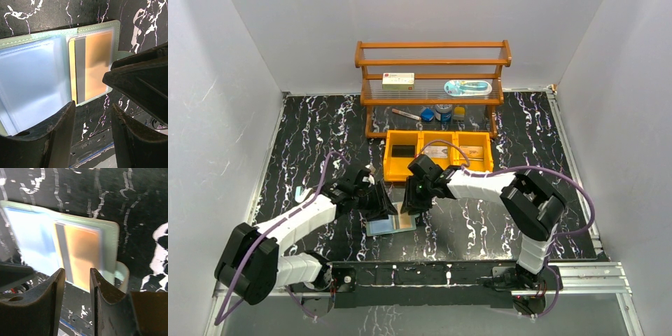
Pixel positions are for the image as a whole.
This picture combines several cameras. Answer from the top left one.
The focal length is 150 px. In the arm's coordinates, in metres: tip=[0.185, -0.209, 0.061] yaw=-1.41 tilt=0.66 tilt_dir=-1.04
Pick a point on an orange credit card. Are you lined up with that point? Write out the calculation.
Orange credit card: pixel (97, 63)
Spot straight below the gripper: (71, 84)
Error right in the picture ≈ 0.034 m
Error up in the picture ≈ 0.017 m
Picture right, in the arm's axes = (cos(yaw), sin(yaw)) = (cos(-1.41), sin(-1.41)) = (0.160, -0.987)
Picture up, in the arm's axes = (-sin(yaw), cos(yaw)) = (0.987, 0.160)
Move = error right × picture right + error up × picture up = 0.034 × (0.160, -0.987) + 0.017 × (0.987, 0.160) = (0.022, -0.031) m
Target = tip + move = (0.185, -0.209) + (0.022, -0.031) = (0.207, -0.240) m
Distance to move = √(0.022² + (-0.031)²) = 0.038 m
Lined up (within 0.02 m)? 0.038 ≥ 0.02, so no
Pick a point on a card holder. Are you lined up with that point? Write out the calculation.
Card holder: pixel (18, 77)
Spot straight below the gripper: (71, 84)
Error right in the picture ≈ -0.050 m
Error up in the picture ≈ 0.026 m
Picture right, in the arm's axes = (cos(yaw), sin(yaw)) = (cos(-1.41), sin(-1.41)) = (0.160, -0.987)
Picture up, in the arm's axes = (-sin(yaw), cos(yaw)) = (0.987, 0.160)
Move = error right × picture right + error up × picture up = -0.050 × (0.160, -0.987) + 0.026 × (0.987, 0.160) = (0.018, 0.054) m
Target = tip + move = (0.185, -0.209) + (0.018, 0.054) = (0.203, -0.155) m
Distance to move = √(0.018² + 0.054²) = 0.057 m
Lined up (within 0.02 m)? 0.057 ≥ 0.02, so no
